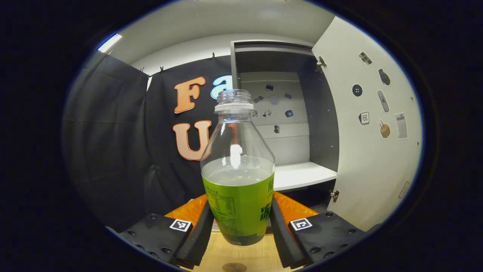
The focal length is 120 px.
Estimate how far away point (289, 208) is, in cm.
8.9
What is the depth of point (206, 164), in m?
0.088
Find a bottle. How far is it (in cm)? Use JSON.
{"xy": [237, 177], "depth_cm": 7.7}
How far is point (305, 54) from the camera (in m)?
0.343
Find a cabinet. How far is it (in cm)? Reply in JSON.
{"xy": [287, 121], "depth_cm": 61.7}
